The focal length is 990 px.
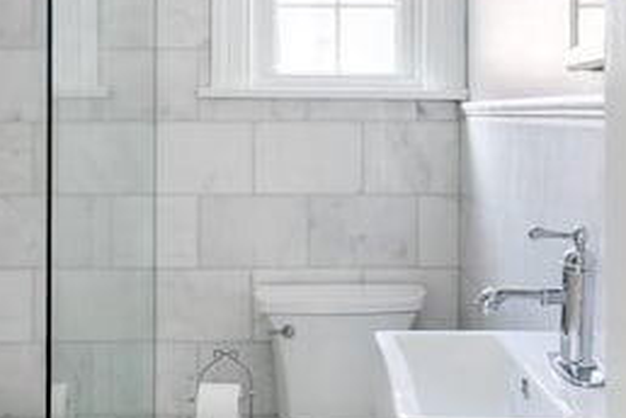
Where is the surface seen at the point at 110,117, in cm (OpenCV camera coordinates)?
(-47, -21, 229)

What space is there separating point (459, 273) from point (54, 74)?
166 cm

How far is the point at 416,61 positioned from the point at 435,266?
636 mm

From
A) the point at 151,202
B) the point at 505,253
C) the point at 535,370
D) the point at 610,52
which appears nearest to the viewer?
the point at 610,52

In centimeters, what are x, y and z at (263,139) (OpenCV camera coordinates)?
(-15, -21, 306)

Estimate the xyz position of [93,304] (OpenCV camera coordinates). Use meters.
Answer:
(-0.47, 0.20, 2.18)

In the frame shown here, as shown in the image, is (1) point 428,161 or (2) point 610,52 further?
(1) point 428,161

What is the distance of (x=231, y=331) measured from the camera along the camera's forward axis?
3084mm

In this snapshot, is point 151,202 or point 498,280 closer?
point 498,280

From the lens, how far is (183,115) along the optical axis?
9.99 ft

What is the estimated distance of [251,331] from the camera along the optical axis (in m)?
3.08

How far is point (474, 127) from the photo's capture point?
282 centimetres

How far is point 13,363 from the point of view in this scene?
10.1ft

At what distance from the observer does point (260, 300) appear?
2940 mm

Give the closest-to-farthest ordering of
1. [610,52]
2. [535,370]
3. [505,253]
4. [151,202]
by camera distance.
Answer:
1. [610,52]
2. [535,370]
3. [505,253]
4. [151,202]

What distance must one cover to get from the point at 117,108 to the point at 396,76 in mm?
1059

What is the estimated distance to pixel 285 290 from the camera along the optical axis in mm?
2968

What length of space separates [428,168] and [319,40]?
0.54m

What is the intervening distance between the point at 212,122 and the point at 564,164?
1.43m

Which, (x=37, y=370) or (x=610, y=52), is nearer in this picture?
(x=610, y=52)

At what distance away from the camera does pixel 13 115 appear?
9.83 feet

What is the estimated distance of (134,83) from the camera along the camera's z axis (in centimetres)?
261

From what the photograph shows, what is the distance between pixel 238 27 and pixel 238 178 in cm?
47
